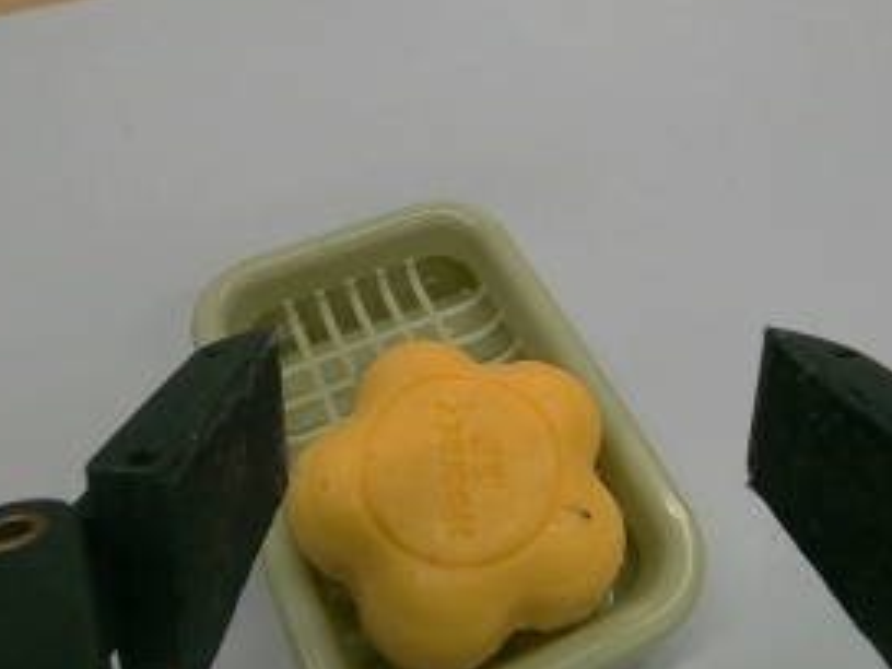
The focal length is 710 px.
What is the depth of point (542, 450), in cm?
13.8
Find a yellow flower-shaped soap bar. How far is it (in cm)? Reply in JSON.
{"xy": [454, 513], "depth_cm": 13.0}
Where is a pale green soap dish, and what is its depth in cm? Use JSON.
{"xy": [421, 277], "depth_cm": 20.1}
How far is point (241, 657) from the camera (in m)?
0.16
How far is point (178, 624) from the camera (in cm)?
6.7
